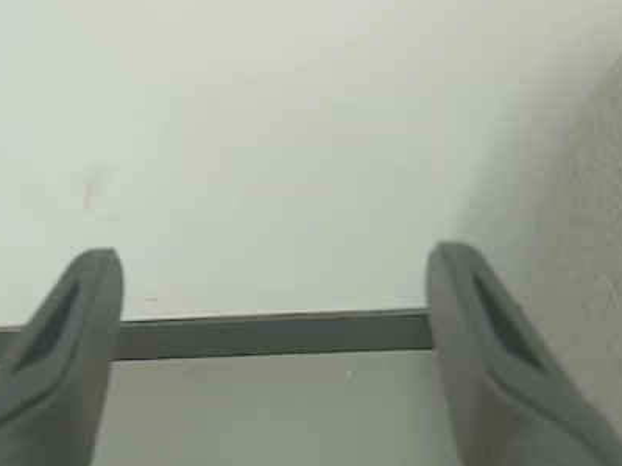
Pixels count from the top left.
Checking pixel (582, 39) against pixel (282, 231), the farther from the camera turns out to be pixel (282, 231).
The range from the camera to pixel (329, 437) is 0.58 m.
The real-world distance between pixel (282, 231) and pixel (329, 437) is approximately 0.16 m.
The direct distance between pixel (27, 50) and pixel (66, 8) works out to 0.04 m.
